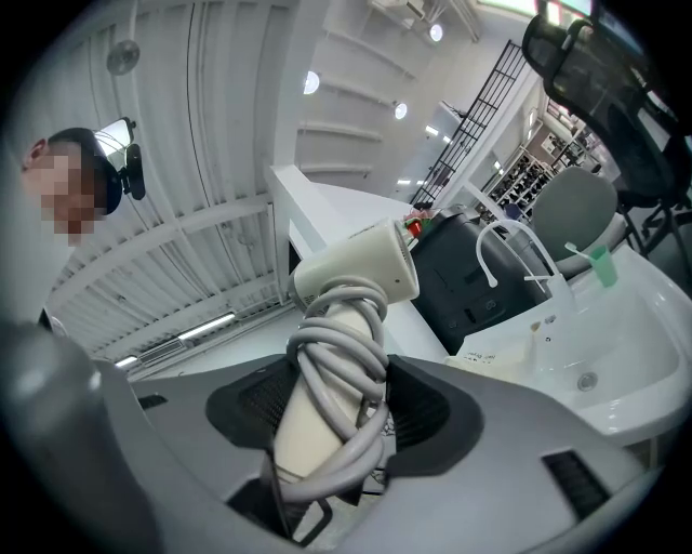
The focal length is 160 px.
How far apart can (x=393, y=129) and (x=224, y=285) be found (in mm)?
6710

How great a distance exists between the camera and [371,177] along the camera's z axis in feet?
18.363

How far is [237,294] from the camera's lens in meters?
2.869

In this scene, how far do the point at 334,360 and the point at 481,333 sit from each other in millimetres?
785

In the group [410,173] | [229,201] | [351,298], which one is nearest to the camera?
[351,298]

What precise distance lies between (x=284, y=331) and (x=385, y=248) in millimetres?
4591

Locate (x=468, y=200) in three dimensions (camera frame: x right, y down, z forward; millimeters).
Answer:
(3733, -2213, 3920)

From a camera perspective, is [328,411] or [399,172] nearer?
[328,411]

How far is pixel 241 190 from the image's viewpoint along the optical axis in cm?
158.1

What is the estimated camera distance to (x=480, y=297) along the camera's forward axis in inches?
24.72

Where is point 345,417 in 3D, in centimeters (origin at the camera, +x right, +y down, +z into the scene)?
(0.1, 6.6, 6.1)

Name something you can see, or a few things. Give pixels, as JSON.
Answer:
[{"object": "cord", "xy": [344, 324]}]

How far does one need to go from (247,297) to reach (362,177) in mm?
5448

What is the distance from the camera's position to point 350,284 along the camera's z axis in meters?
0.109

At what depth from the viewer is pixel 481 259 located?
0.454 meters

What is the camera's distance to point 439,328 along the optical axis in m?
0.849

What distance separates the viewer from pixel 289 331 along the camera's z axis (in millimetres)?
4155

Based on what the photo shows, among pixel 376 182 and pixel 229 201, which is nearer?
pixel 229 201
